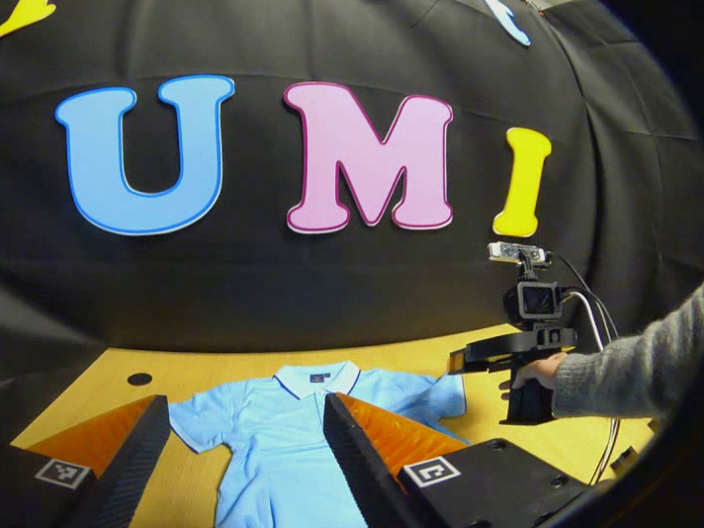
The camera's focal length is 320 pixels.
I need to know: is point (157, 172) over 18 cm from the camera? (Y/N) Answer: Y.
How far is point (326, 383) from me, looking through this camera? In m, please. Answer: 0.573 m.
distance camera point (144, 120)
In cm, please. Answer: 38.6 cm.
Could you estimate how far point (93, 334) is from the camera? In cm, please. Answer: 50.0 cm.
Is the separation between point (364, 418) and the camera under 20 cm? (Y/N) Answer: Y.
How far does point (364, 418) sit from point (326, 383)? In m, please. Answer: 0.485 m.
